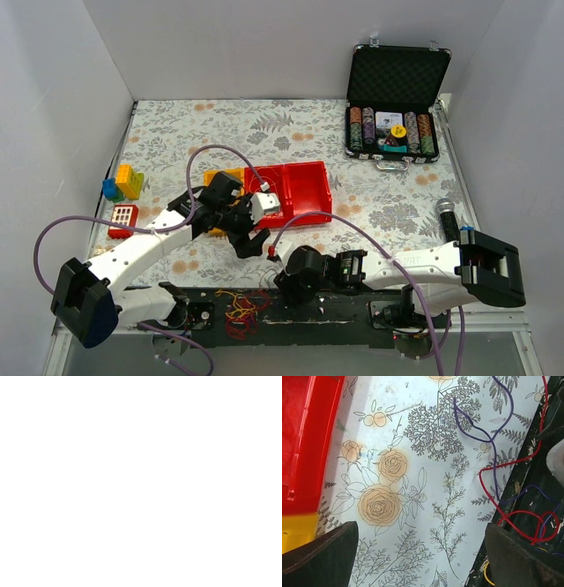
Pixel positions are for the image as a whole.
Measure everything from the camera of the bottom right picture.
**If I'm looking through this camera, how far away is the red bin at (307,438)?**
about 183 millimeters

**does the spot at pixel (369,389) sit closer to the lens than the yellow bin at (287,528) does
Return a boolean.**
false

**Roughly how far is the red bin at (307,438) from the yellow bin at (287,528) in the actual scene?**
about 67 millimeters

